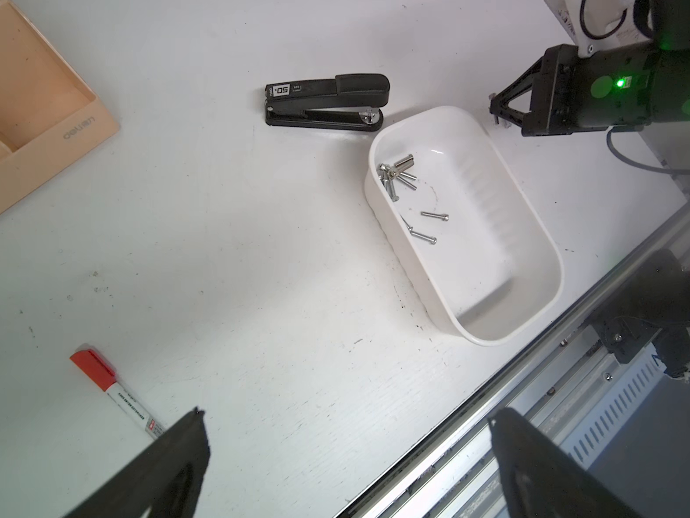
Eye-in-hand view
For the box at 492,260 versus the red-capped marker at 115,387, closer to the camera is the red-capped marker.
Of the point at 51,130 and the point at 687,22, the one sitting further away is the point at 51,130.
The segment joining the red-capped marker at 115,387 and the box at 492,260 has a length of 430 millimetres.
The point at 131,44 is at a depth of 357 millimetres.
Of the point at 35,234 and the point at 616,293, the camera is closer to the point at 35,234.
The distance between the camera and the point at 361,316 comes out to 334 millimetres.
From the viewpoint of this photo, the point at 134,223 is 312 millimetres away.
